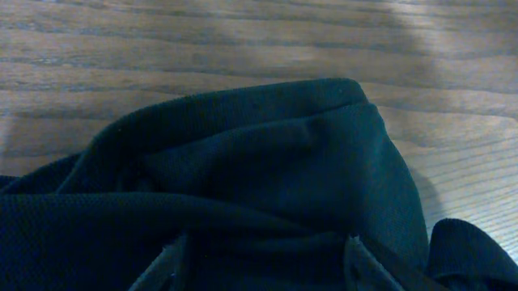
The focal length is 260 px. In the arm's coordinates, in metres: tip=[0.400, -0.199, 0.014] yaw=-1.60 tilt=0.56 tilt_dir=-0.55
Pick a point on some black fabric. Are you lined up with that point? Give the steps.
Black fabric: at (261, 168)
Spot straight below the gripper: (254, 235)
Offset right in the image ≈ 0.005 m
Offset up in the image ≈ 0.025 m
Image right, in the arm's axes = (cos(yaw), sin(yaw)) = (cos(-1.60), sin(-1.60)) = (-0.029, -1.000)
Image up, in the arm's axes = (-sin(yaw), cos(yaw)) = (1.000, -0.029)
Move = offset right · image right + offset up · image up = 0.005 · (-0.029, -1.000) + 0.025 · (1.000, -0.029) = (0.025, -0.006) m
Goal = tip + move = (0.400, -0.199) + (0.025, -0.006) = (0.425, -0.205) m
Distance to move = √(0.025² + (-0.006)²) = 0.026 m
Lined up (within 0.02 m)? 0.026 ≥ 0.02, so no
